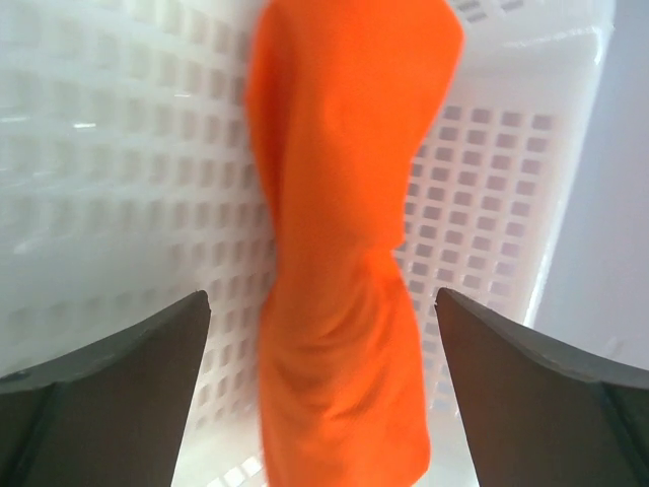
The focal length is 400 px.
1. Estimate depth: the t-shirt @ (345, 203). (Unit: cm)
13.8 centimeters
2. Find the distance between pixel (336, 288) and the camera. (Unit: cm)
14.5 centimeters
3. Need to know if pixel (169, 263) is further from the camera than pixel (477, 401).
yes
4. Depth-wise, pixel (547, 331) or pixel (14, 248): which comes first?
pixel (14, 248)
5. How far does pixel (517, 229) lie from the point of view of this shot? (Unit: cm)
19.1 centimeters
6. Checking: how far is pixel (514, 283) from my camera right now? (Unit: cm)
19.4 centimeters
